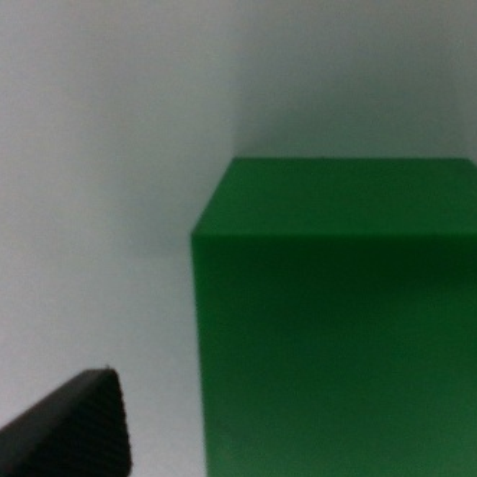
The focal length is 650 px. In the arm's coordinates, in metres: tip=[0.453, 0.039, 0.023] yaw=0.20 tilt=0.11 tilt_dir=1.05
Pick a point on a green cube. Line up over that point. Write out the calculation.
Green cube: pixel (371, 360)
Going straight down, the gripper lands at: (360, 416)
Gap right in the image ≈ 0.002 m
Gap up in the image ≈ 0.012 m
Image right, in the arm's axes = (cos(yaw), sin(yaw)) = (cos(0.20), sin(0.20)) = (0.980, 0.199)
Image up, in the arm's axes = (-sin(yaw), cos(yaw)) = (-0.199, 0.980)
Move = gap right × image right + gap up × image up = 0.002 × (0.980, 0.199) + 0.012 × (-0.199, 0.980) = (0.000, 0.012) m
Goal = tip + move = (0.453, 0.039) + (0.000, 0.012) = (0.453, 0.051) m
Length of the move = √(0.000² + 0.012²) = 0.012 m
Already lined up (within 0.02 m)? 0.012 < 0.02, so yes
